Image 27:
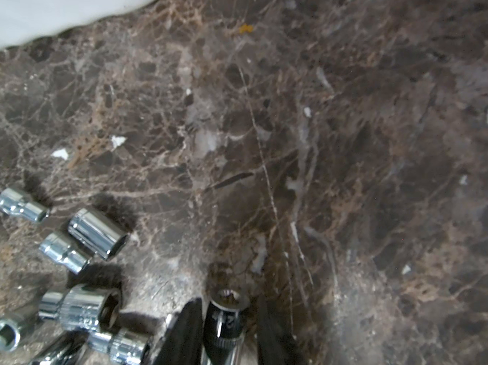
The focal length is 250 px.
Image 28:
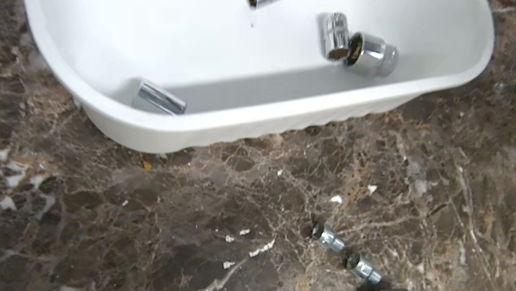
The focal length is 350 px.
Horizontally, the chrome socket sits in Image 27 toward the left.
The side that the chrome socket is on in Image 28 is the right.
